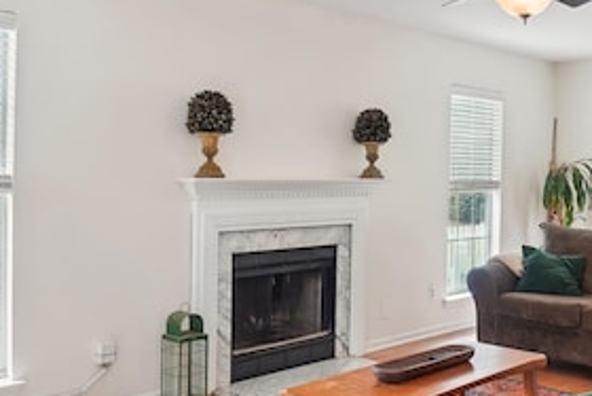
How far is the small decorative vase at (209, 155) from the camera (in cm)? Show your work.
Edges: (209, 132), (209, 178)
Real size ≈ 26.5 cm
Size in pixels = 178 - 132 = 46 px
Focal length ≈ 720 px
Distance = focal length · real size / size in pixels = 720 · 26.5 / 46 = 414.8 cm
